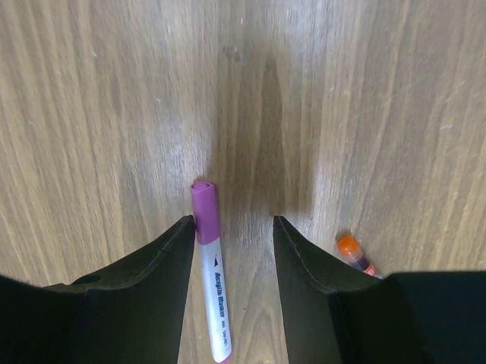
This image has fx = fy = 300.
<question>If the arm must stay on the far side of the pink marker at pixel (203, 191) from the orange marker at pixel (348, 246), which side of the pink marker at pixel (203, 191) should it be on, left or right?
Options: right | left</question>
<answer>left</answer>
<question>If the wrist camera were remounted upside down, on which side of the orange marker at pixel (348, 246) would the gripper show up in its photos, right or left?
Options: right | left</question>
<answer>right</answer>
